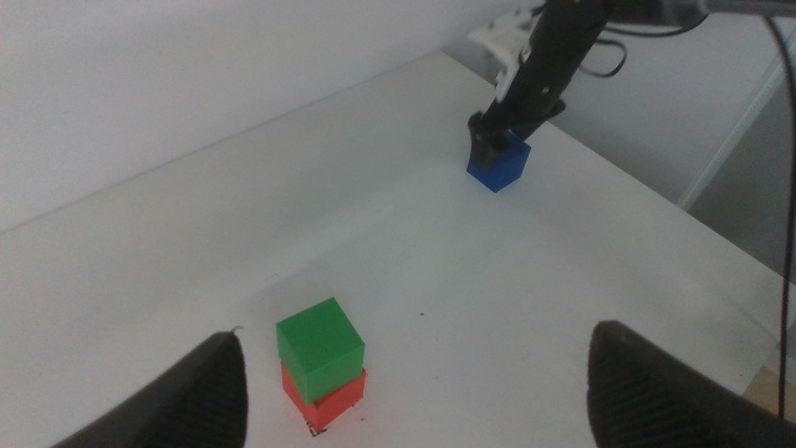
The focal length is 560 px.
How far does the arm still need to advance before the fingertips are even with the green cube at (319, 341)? 272 millimetres
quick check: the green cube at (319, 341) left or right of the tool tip Left
